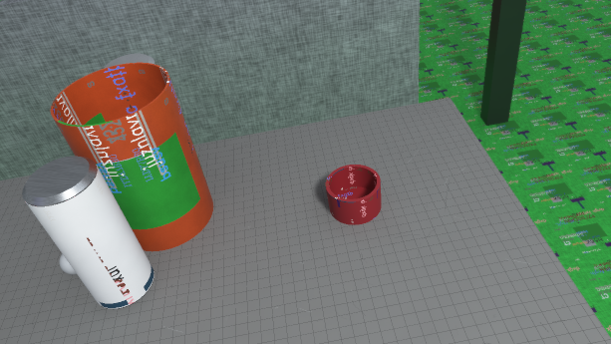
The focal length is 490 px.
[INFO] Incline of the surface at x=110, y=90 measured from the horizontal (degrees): 90
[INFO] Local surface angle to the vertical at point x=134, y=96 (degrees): 0
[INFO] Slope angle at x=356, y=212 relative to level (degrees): 89
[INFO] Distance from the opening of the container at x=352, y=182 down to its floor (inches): 1.1
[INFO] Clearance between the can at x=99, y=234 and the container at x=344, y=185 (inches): 6.8
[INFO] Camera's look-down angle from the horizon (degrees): 41
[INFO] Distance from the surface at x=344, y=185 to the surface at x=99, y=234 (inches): 9.1
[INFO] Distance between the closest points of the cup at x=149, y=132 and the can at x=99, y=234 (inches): 0.5
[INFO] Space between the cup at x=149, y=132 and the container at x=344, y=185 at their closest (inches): 4.7
